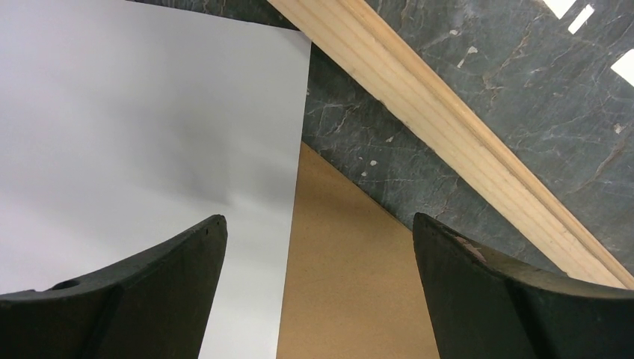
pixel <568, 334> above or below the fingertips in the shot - Below.
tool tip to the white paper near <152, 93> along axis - 1.5 inches.
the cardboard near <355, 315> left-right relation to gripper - Right.
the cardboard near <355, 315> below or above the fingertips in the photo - Below.
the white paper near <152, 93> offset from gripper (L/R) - Left: 2.8 inches.
